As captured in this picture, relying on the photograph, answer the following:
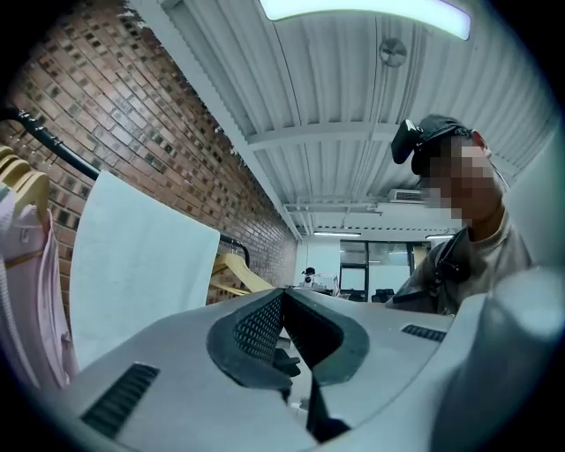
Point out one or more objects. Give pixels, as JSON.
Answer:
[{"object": "cloth", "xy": [132, 264]}, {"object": "rail", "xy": [54, 146]}]

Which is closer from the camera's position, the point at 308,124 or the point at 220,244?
the point at 220,244

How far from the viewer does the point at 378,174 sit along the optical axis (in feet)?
5.593

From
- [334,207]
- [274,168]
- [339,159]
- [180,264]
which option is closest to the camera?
[180,264]

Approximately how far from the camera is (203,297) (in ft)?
1.250

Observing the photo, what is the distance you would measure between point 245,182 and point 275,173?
879mm

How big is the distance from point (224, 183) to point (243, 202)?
322mm

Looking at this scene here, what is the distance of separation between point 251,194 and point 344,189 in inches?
66.61

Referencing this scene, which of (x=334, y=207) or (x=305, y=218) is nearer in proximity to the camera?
(x=334, y=207)

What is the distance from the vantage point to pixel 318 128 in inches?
46.99

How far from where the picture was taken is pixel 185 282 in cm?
33.1

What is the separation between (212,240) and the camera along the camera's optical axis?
0.447m

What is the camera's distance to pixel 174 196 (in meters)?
0.647

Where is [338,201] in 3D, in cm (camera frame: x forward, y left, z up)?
(252.8, -116.5, 45.6)

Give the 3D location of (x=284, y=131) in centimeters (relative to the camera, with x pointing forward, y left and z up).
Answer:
(130.8, -4.8, 102.8)

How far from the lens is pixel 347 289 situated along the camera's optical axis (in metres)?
3.611

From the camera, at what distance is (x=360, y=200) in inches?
93.53

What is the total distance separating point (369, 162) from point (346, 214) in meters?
1.199
